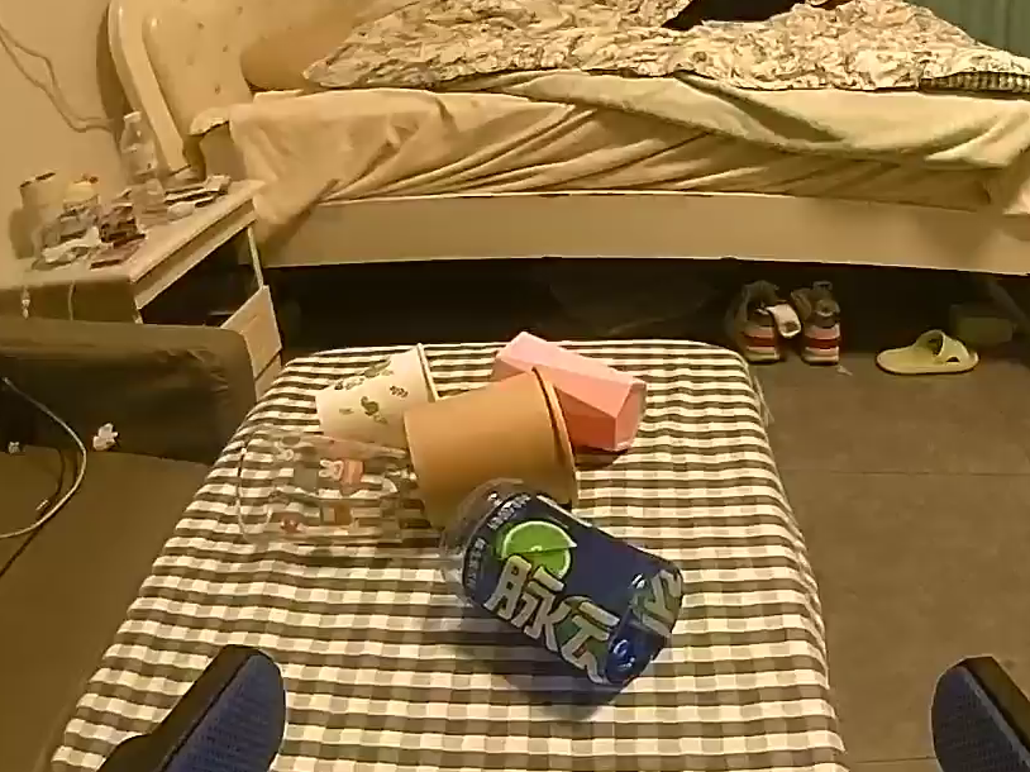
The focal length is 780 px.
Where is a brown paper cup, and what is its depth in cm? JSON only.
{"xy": [494, 443], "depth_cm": 43.8}
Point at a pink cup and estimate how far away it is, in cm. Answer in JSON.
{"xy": [582, 392], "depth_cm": 51.6}
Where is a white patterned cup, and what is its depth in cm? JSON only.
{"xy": [373, 392], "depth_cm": 50.2}
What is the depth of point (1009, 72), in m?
1.29
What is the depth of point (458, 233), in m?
1.54
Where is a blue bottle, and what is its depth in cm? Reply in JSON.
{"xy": [570, 582], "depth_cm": 34.9}
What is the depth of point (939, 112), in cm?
132.9
